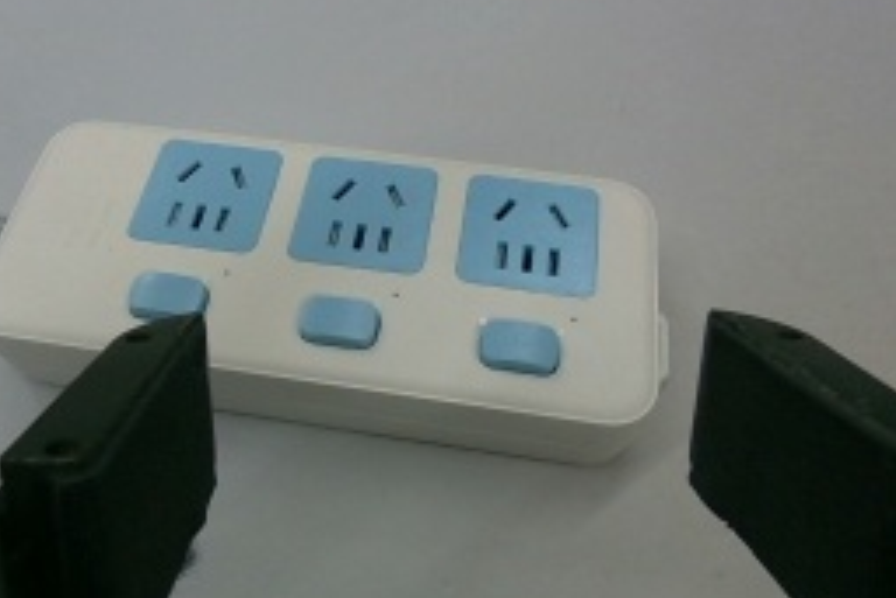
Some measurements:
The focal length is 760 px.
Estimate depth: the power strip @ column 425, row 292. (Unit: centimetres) 18.3 centimetres
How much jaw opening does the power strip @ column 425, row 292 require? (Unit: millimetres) 75 millimetres
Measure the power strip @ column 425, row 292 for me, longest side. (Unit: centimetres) 16.6 centimetres
